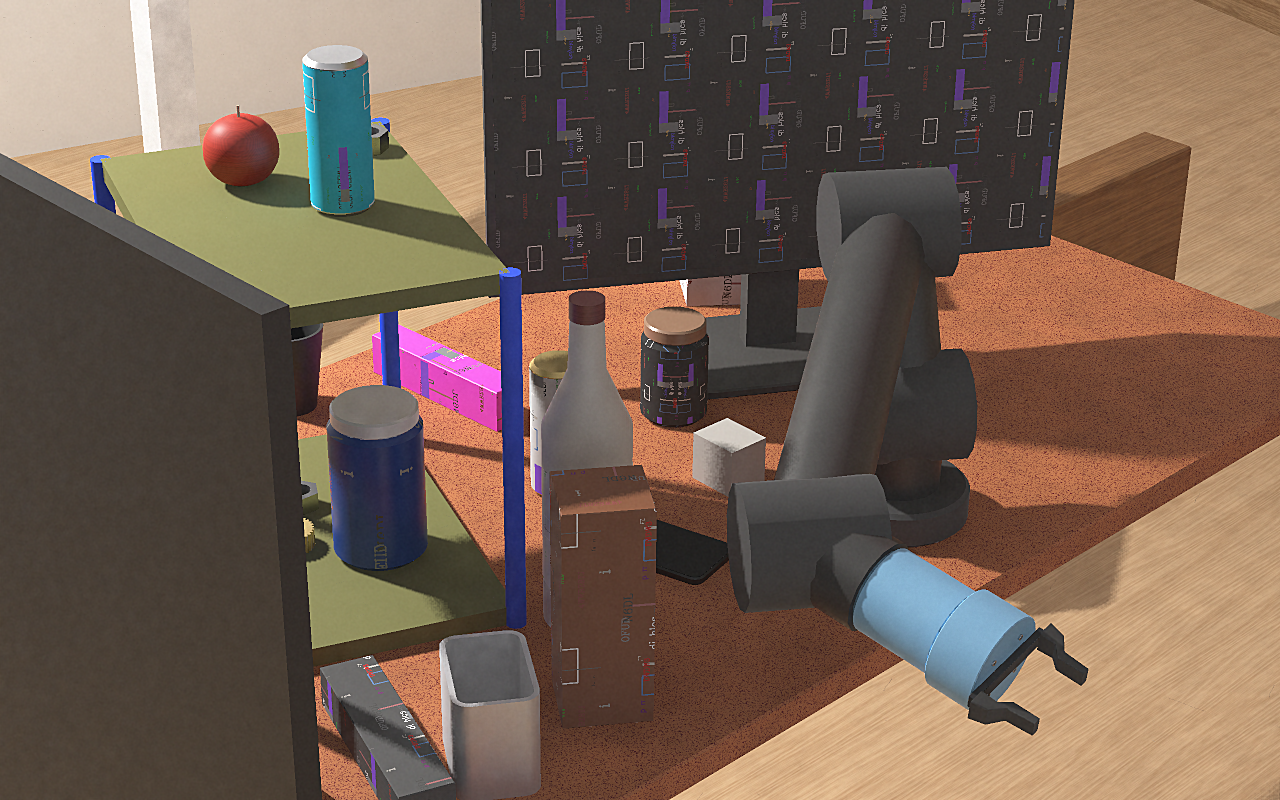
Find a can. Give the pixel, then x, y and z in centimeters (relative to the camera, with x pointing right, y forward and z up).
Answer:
[338,130], at (-24.5, 190.9, 21.9)

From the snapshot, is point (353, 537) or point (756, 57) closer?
point (353, 537)

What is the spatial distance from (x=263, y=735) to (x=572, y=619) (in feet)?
1.175

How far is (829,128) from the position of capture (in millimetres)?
2355

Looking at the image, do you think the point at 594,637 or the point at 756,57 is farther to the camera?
the point at 756,57

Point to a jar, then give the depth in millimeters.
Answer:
[674, 367], 2285 millimeters

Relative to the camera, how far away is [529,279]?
2354mm

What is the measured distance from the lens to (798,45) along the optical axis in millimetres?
2305

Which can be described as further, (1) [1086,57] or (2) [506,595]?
(1) [1086,57]

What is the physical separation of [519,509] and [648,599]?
172 mm

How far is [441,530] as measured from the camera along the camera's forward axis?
2.110 meters

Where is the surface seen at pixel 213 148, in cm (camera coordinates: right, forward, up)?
(-35.9, 197.3, 21.2)

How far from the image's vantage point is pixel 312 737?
151.4 centimetres

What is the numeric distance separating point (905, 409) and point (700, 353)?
0.924 ft

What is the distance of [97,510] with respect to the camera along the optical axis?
160.0 centimetres

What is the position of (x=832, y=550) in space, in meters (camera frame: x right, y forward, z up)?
(0.147, 1.785, -0.115)

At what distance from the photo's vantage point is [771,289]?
2436 mm

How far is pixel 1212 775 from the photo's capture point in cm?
321.5

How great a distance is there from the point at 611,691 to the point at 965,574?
39.0 centimetres
